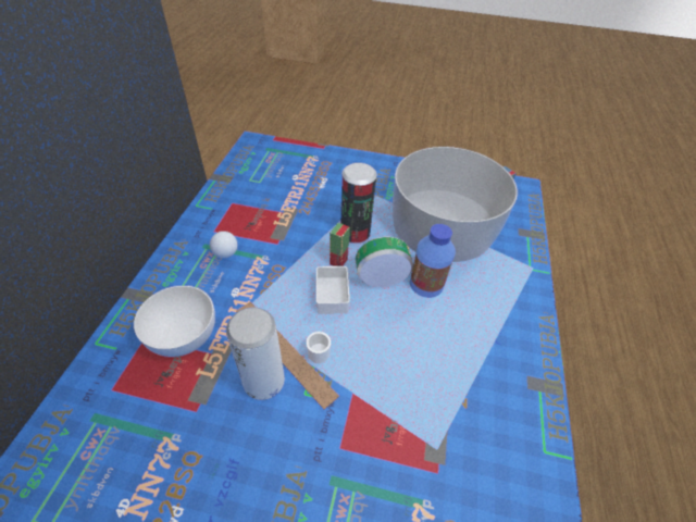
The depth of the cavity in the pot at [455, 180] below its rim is 0.091 m.
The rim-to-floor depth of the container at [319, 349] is 0.025 m.
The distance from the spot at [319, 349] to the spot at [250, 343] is 0.159 m.
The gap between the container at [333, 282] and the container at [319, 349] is 0.050 m.
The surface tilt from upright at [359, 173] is 90 degrees.
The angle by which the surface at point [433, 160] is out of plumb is 1 degree.
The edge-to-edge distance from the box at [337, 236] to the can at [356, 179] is 0.033 m.
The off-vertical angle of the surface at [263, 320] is 88 degrees.
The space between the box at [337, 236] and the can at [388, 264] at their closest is 0.024 m.
